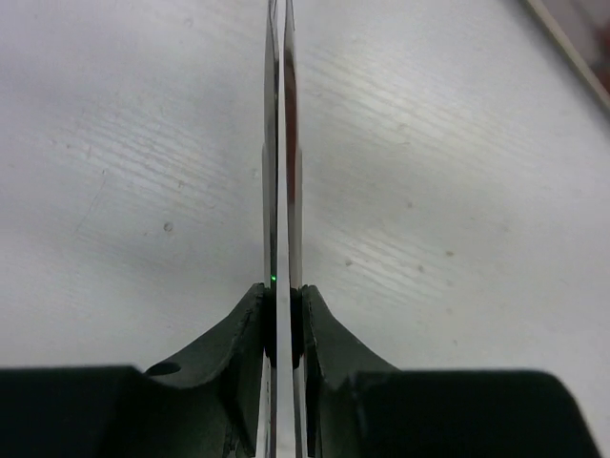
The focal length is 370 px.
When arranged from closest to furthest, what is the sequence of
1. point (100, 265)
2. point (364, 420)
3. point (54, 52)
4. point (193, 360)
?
1. point (364, 420)
2. point (193, 360)
3. point (54, 52)
4. point (100, 265)

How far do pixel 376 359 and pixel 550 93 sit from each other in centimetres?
14.2

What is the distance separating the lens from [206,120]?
15.3 cm

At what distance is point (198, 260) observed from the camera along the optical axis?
171mm

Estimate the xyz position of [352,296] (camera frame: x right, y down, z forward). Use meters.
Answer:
(0.020, 0.031, 0.180)

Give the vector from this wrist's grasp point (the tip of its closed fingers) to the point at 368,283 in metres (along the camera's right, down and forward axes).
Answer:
(0.036, 0.000, 0.030)

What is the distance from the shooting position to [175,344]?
0.601ft

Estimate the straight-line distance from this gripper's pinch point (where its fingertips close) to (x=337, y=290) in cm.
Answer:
3.7

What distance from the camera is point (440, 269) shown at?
0.18m

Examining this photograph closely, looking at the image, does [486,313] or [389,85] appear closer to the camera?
[389,85]

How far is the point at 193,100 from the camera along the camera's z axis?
15.1cm

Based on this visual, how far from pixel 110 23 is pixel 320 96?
0.281 ft

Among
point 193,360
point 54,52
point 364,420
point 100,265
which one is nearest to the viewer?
point 364,420

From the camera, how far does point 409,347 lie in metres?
0.19

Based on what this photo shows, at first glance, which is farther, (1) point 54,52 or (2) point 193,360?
(1) point 54,52

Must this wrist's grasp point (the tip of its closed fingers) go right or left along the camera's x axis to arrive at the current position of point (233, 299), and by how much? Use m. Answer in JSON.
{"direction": "left", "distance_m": 0.029}

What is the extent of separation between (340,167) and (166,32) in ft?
0.28

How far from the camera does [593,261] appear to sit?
7.07 inches

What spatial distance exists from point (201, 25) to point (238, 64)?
0.064ft

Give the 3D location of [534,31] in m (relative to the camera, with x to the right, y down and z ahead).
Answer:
(0.089, -0.080, 0.147)

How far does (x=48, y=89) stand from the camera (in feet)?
0.48

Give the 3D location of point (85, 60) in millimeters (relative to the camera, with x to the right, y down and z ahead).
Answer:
(-89, -67, 145)

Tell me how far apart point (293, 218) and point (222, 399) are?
0.341ft

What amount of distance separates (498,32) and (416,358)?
0.502ft

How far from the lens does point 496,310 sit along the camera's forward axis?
18.5 cm

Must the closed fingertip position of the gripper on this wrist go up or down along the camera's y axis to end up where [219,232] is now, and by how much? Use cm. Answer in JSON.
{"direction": "up", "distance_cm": 2.4}
